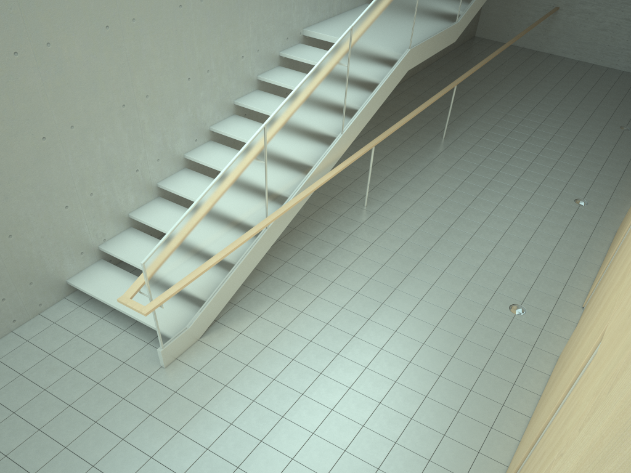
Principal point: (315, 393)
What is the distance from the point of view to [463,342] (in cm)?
545

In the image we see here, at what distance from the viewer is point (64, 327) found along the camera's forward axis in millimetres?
5267

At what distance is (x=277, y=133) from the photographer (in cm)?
490

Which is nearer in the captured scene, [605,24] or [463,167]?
[463,167]

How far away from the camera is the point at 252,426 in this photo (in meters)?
4.59

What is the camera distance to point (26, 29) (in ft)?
13.5

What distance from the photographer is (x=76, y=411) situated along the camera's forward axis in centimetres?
459

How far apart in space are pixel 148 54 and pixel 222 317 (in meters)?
2.63

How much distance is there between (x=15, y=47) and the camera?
4088 millimetres

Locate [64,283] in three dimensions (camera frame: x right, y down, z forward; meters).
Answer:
(-2.63, -1.15, 5.48)

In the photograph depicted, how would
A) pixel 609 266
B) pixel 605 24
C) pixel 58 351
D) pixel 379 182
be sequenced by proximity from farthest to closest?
pixel 605 24
pixel 379 182
pixel 609 266
pixel 58 351

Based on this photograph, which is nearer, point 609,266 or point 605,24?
point 609,266

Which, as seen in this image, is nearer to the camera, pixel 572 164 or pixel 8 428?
pixel 8 428

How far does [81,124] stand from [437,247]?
413 centimetres

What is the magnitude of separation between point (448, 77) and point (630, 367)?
11.2 m

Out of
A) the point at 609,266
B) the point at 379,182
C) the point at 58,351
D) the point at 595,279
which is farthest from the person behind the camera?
the point at 379,182

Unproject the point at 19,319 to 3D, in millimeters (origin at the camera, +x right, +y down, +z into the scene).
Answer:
(-2945, -728, 5208)

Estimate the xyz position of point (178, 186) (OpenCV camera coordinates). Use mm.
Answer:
(-1554, -2339, 5935)

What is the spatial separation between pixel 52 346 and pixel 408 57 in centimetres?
542

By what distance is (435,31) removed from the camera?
686cm

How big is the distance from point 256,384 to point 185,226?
1515mm

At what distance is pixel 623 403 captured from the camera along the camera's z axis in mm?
1340

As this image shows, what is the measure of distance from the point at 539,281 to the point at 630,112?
631 cm
